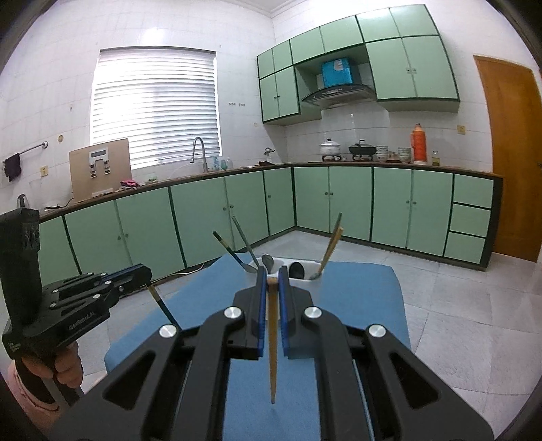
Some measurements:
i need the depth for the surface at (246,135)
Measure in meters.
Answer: It's 2.401 meters away.
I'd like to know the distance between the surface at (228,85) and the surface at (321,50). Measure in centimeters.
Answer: I'd say 116.5 centimeters.
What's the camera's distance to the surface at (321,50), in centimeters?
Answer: It's 157.7 centimeters away.
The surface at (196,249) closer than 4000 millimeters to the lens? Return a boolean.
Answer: True
